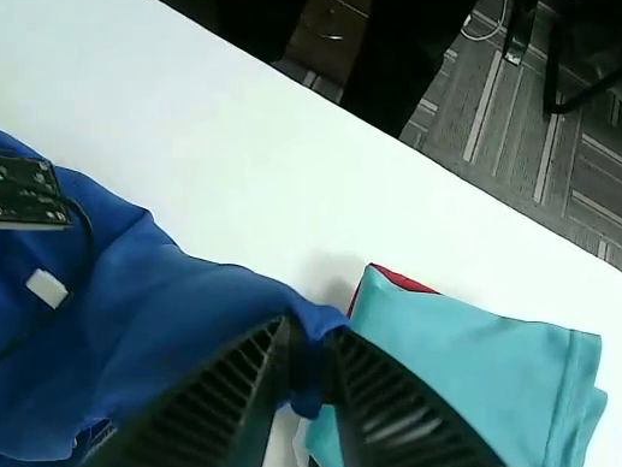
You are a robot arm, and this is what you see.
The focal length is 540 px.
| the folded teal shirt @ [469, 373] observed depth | 12.9 in |
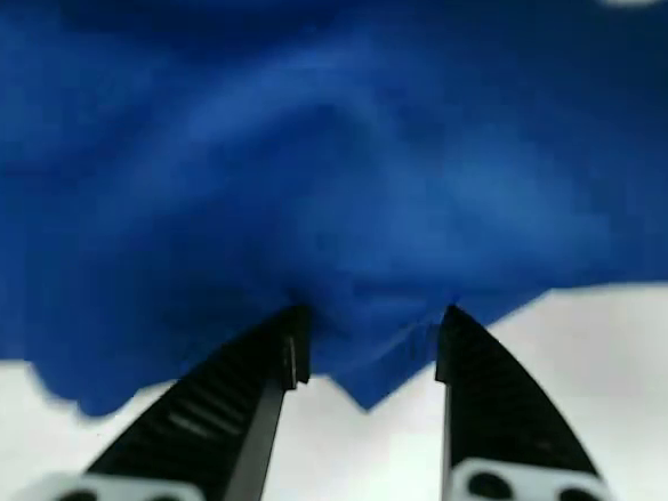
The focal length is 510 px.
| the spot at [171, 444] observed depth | 3.4 in |
